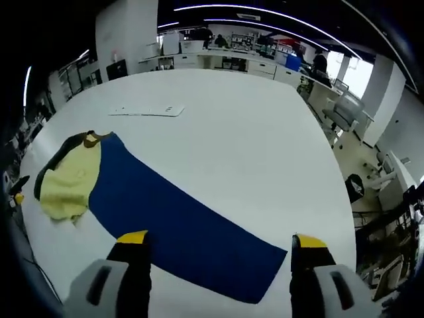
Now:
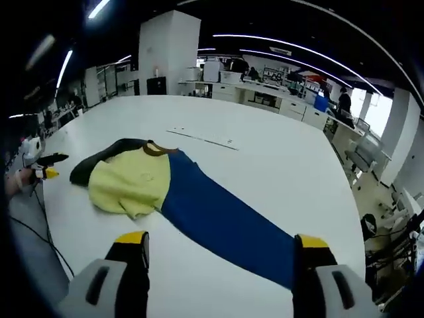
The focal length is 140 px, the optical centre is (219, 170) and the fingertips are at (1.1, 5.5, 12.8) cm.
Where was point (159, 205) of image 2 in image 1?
[87, 203]
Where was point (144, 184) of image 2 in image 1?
[77, 182]
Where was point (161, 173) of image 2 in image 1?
[93, 166]
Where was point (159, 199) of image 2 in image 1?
[85, 195]
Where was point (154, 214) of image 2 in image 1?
[86, 213]
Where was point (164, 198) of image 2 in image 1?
[89, 194]
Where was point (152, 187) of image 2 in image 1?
[83, 183]
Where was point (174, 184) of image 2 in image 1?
[102, 175]
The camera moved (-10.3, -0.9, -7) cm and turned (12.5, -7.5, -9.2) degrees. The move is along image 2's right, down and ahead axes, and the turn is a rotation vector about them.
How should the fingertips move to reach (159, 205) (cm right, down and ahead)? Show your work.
Match in image 1: (87, 203)
Lens distortion: too large to triangulate
Depth by eye ≈ 24.3 cm
Right of the camera ≈ -11.4 cm
Down from the camera ≈ 6.7 cm
Offset = (right, down, depth) − fingertips = (-11.4, 6.7, 24.3) − (1.1, 5.5, 12.8) = (-12.5, 1.2, 11.5) cm
If I closed now, would that point be between the fingertips? no
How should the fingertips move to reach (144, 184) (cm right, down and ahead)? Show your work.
Match in image 1: (77, 182)
Lens distortion: too large to triangulate
Depth by eye ≈ 26.2 cm
Right of the camera ≈ -15.8 cm
Down from the camera ≈ 2.9 cm
Offset = (right, down, depth) − fingertips = (-15.8, 2.9, 26.2) − (1.1, 5.5, 12.8) = (-16.9, -2.6, 13.4) cm
If I closed now, would that point be between the fingertips? no
